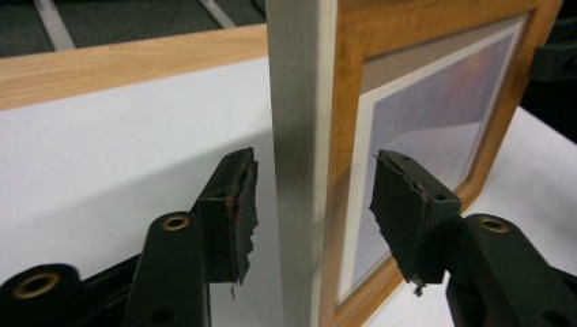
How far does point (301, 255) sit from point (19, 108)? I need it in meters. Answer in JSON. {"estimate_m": 0.272}
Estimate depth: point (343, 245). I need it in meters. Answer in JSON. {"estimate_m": 0.121}
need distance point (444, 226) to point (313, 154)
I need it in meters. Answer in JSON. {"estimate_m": 0.038}
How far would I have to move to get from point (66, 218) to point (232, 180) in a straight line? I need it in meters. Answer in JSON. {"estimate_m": 0.177}
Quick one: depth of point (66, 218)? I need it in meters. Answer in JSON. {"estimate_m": 0.195}
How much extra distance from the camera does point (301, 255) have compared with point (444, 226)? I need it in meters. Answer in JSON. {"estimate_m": 0.030}
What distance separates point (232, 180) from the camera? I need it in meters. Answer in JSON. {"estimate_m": 0.082}
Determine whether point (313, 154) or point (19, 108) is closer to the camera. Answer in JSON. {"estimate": "point (313, 154)"}
